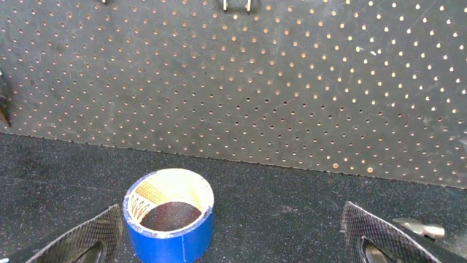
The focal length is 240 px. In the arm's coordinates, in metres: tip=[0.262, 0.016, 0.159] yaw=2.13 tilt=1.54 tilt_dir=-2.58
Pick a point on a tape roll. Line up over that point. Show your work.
Tape roll: pixel (169, 186)
Going straight down, the gripper lands: below the picture
Gap right in the picture ~ -0.069 m
Gap up in the picture ~ 0.141 m
Picture right, in the arm's axes = (cos(yaw), sin(yaw)) = (cos(2.13), sin(2.13)) = (-0.531, 0.848)
Picture up, in the arm's axes = (-sin(yaw), cos(yaw)) = (-0.848, -0.531)
Move = gap right * picture right + gap up * picture up = -0.069 * (-0.531, 0.848) + 0.141 * (-0.848, -0.531) = (-0.083, -0.133) m
New position = tip + move = (0.262, 0.016) + (-0.083, -0.133) = (0.179, -0.117) m
Distance to move = sqrt((-0.083)**2 + (-0.133)**2) = 0.157 m
Lined up to begin with (within 0.02 m)? 0.157 >= 0.02, so no
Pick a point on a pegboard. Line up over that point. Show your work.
Pegboard: pixel (315, 85)
Going straight down, the gripper lands: below the picture
Gap right in the picture ~ 0.107 m
Gap up in the picture ~ 0.236 m
Picture right, in the arm's axes = (cos(yaw), sin(yaw)) = (cos(2.13), sin(2.13)) = (-0.531, 0.848)
Picture up, in the arm's axes = (-sin(yaw), cos(yaw)) = (-0.848, -0.531)
Move = gap right * picture right + gap up * picture up = 0.107 * (-0.531, 0.848) + 0.236 * (-0.848, -0.531) = (-0.257, -0.035) m
New position = tip + move = (0.262, 0.016) + (-0.257, -0.035) = (0.005, -0.019) m
Distance to move = sqrt((-0.257)**2 + (-0.035)**2) = 0.259 m
Lined up to begin with (within 0.02 m)? 0.259 >= 0.02, so no
